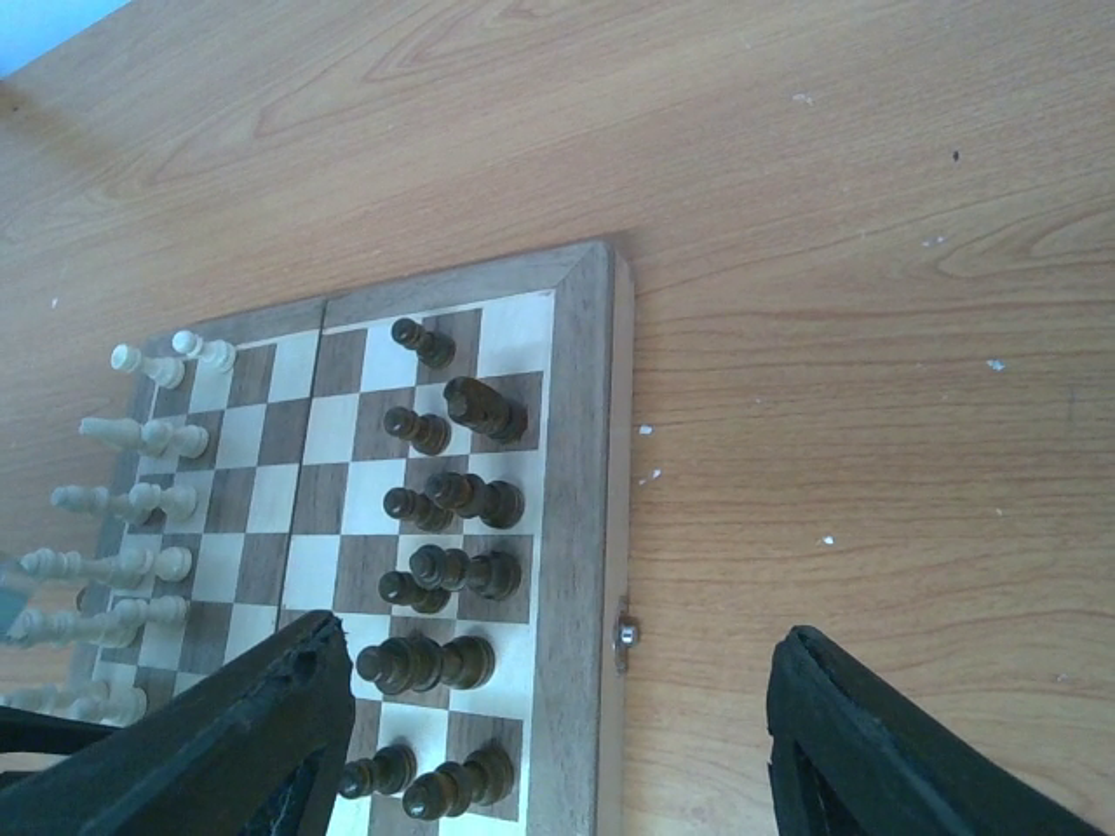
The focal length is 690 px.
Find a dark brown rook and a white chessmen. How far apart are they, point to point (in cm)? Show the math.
Dark brown rook: pixel (478, 408), depth ≈ 23.1 cm
White chessmen: pixel (164, 370), depth ≈ 35.3 cm
Gap across the image ≈ 17.9 cm
Depth gap = 35.3 - 23.1 = 12.2 cm
Total distance = sqrt(gap across the image^2 + depth gap^2) = sqrt(17.9^2 + 12.2^2) = 21.7 cm
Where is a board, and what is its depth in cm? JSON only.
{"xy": [288, 535], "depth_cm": 29.3}
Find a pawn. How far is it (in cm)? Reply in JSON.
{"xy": [436, 349], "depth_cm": 27.2}
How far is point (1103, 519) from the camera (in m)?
0.19
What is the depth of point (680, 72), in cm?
29.8
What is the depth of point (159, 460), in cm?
35.1
